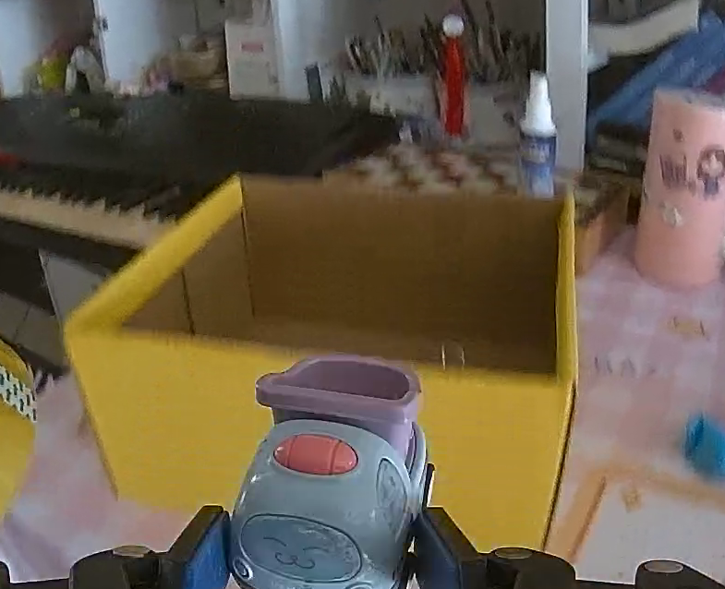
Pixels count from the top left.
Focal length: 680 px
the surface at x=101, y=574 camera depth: 8 cm
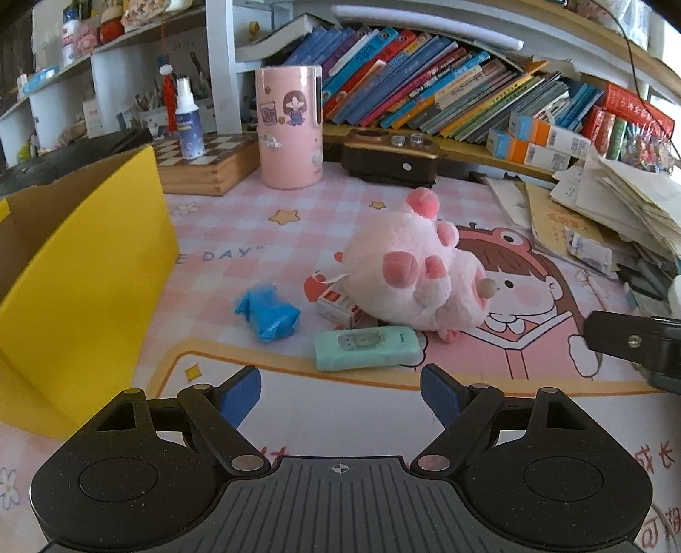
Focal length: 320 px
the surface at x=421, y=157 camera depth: 37 cm
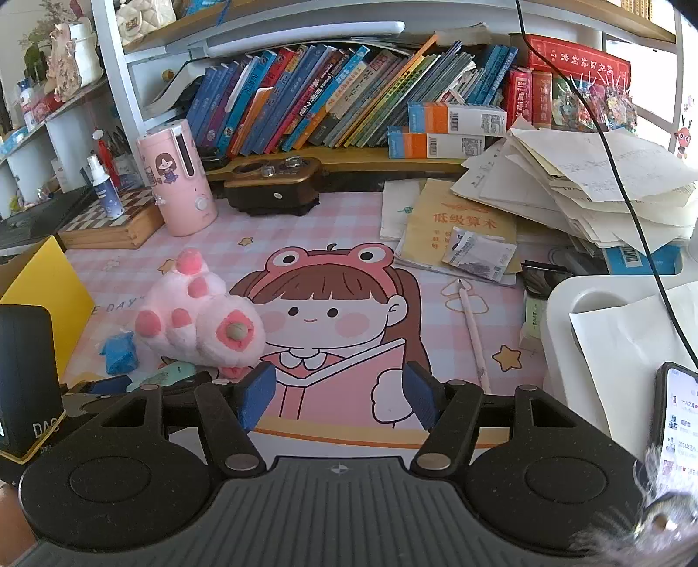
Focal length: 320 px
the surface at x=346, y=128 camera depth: 49 cm
